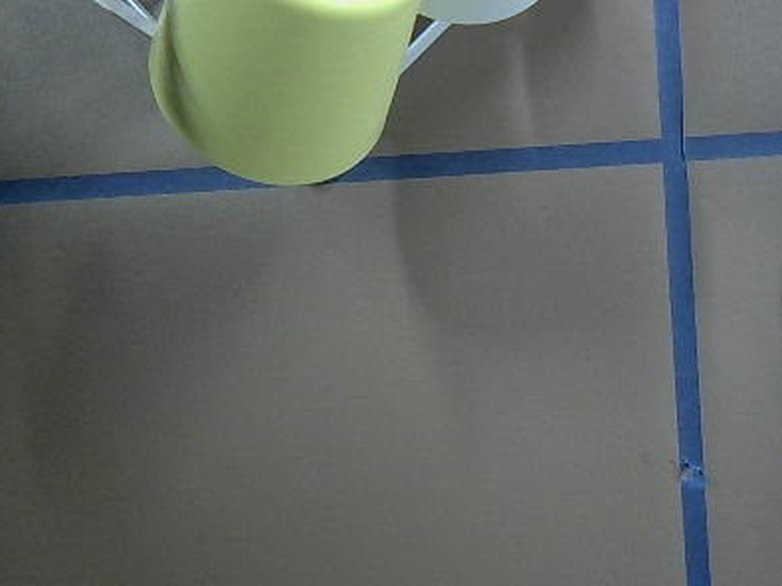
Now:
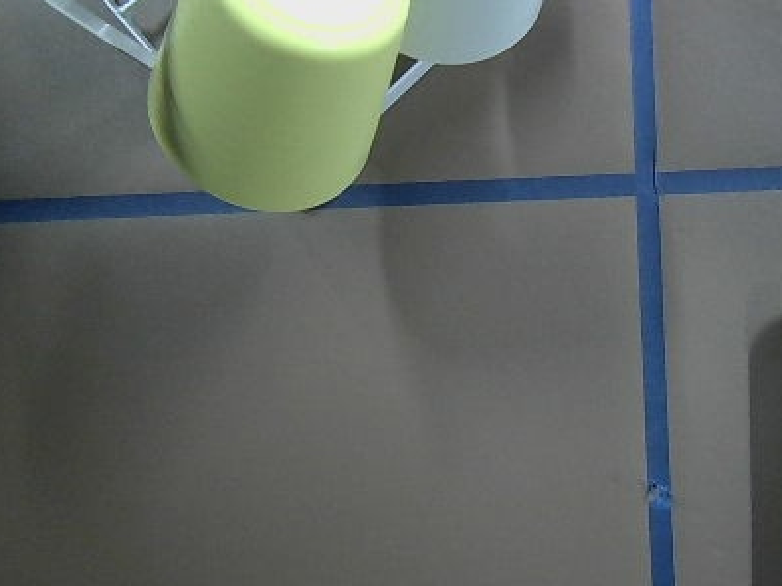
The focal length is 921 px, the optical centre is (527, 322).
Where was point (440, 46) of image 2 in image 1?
[459, 3]
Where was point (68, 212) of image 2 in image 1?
[67, 192]
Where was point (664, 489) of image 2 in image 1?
[697, 469]
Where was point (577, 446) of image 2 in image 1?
[605, 425]
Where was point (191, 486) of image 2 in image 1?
[204, 475]
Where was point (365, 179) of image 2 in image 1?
[379, 150]
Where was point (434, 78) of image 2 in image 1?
[451, 39]
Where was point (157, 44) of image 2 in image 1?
[156, 10]
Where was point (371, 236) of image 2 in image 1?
[385, 211]
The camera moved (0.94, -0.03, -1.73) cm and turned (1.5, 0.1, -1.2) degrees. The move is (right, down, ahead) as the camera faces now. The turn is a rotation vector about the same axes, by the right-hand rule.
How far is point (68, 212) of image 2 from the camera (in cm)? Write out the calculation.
In image 1: (67, 192)
Lens distortion: small
Corrected for the turn = (67, 192) rotated by (-1.5, -0.1, 1.2) degrees = (69, 207)
Parallax in y = 207 - 212 = -5 px, too small to triangulate
Estimated depth ≈ 40.0 cm
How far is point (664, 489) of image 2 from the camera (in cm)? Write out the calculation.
In image 1: (697, 469)
Lens distortion: small
Corrected for the turn = (697, 469) rotated by (-1.5, -0.1, 1.2) degrees = (693, 497)
Parallax in x = 693 - 664 = 29 px
Pixels from centre = 693 - 527 = 166 px
Depth = (focal length * move right - pixels from centre * move ahead) / parallax = (921 * 0.94 - 166 * (-1.73)) / 29 = (865.74 - (-287.18)) / 29 = 1152.92 / 29 = 39.8 cm
